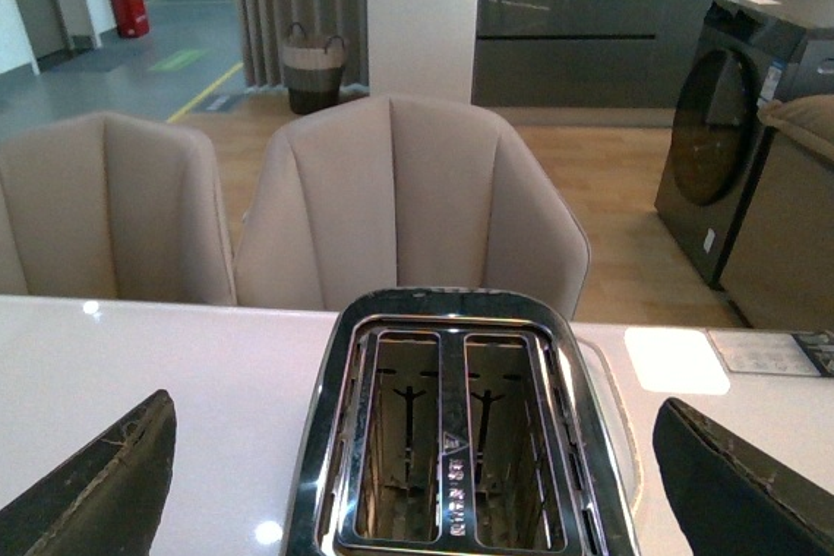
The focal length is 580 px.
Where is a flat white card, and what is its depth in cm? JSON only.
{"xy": [672, 357], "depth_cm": 63.5}
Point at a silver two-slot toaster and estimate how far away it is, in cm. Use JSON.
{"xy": [461, 461], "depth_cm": 27.6}
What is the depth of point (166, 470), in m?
0.096
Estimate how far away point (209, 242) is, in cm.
77.1
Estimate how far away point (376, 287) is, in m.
0.888
